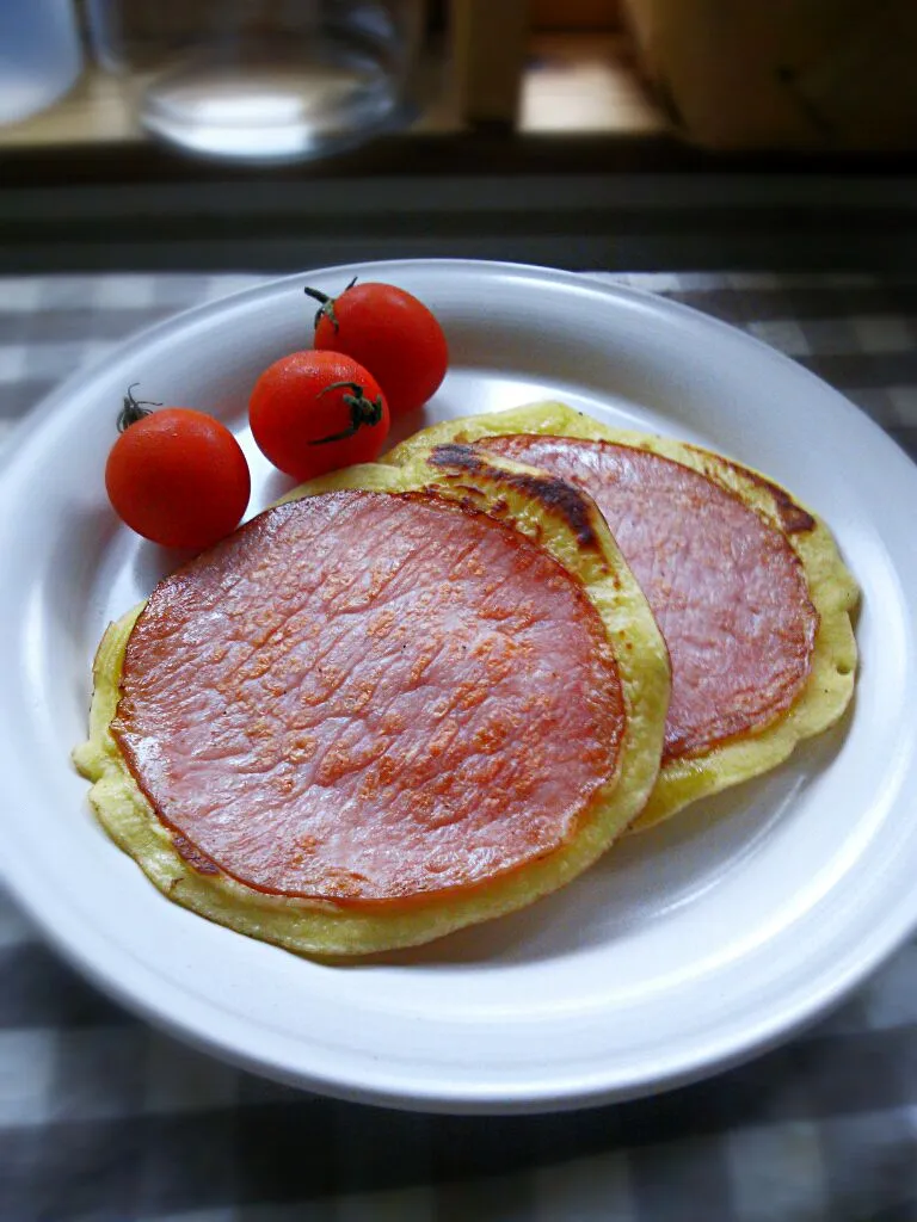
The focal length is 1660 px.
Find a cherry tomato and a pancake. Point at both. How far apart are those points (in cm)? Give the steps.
Cherry tomato: at (176, 475), depth ≈ 33.2 cm
Pancake: at (383, 710), depth ≈ 30.7 cm
Gap in the image plane ≈ 6.2 cm
Depth gap = 33.2 - 30.7 = 2.5 cm
Distance = sqrt(gap in the image plane^2 + depth gap^2) = sqrt(6.2^2 + 2.5^2) = 6.7 cm
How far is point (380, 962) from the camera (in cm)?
29.0
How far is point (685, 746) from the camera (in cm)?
31.2
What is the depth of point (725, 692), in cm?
32.0
